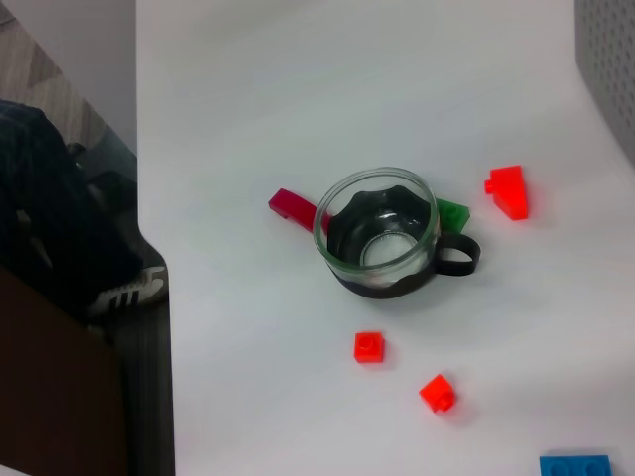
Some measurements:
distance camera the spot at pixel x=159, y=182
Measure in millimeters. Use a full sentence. Measured from the camera, the spot at pixel x=159, y=182 is 506 millimeters away.
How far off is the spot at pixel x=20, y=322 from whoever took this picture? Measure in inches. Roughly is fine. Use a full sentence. In camera coordinates, the spot at pixel x=20, y=322 has a depth of 41 inches.
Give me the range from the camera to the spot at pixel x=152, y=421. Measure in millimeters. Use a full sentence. The distance between the lens and the spot at pixel x=152, y=421 is 1238 millimeters.
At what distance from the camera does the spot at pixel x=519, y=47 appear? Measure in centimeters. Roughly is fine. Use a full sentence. The depth of the spot at pixel x=519, y=47 is 46 centimeters.
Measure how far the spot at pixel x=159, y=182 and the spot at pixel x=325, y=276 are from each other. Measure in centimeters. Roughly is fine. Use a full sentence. The estimated distance from the spot at pixel x=325, y=276 to the spot at pixel x=159, y=182 is 19 centimeters.
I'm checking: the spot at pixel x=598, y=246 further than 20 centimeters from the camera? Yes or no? Yes
